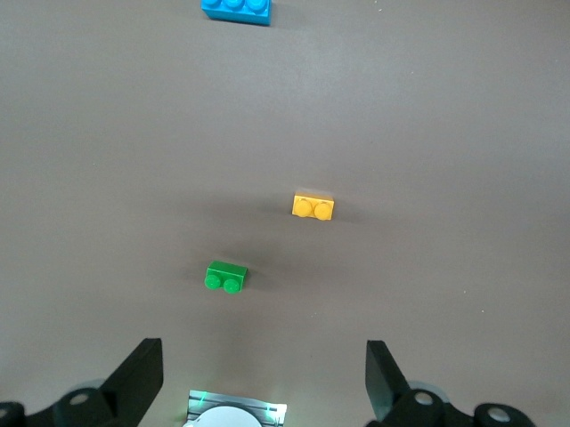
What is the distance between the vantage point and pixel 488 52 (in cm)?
51.0

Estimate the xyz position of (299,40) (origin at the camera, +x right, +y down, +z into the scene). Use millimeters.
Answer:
(18, -266, 515)

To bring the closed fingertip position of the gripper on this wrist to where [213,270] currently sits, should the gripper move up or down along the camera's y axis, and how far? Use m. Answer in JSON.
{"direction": "down", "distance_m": 0.029}

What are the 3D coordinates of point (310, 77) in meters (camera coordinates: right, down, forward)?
(0.035, -0.215, 0.530)

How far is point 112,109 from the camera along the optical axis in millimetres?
554

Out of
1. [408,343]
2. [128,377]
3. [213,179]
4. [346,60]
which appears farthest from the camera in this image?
[408,343]

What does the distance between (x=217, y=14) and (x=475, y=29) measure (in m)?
0.377

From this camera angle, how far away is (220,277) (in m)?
0.584

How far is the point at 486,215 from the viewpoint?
0.579 meters

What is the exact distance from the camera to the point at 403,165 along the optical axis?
561mm

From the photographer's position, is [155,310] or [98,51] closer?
[98,51]

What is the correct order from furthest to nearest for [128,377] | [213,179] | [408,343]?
1. [408,343]
2. [213,179]
3. [128,377]

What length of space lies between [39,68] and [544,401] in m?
1.087

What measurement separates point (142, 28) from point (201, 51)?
9.5 centimetres

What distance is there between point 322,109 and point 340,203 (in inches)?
6.09

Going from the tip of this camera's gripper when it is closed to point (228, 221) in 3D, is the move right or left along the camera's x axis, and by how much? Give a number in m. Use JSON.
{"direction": "left", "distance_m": 0.092}

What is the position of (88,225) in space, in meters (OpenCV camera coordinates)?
(-0.354, 0.015, 0.610)

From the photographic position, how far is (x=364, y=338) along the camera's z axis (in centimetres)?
65.3

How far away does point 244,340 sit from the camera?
0.664 metres

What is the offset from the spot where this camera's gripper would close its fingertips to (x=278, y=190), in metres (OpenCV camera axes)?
(-0.006, -0.107, 0.417)

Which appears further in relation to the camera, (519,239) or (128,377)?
(519,239)

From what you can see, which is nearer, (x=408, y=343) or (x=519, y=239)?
(x=519, y=239)

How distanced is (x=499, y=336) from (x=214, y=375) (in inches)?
21.82

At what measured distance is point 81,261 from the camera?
2.070ft

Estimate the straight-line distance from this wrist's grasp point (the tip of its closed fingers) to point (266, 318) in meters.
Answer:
0.502

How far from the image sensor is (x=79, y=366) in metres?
0.697

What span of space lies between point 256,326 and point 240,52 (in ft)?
1.562
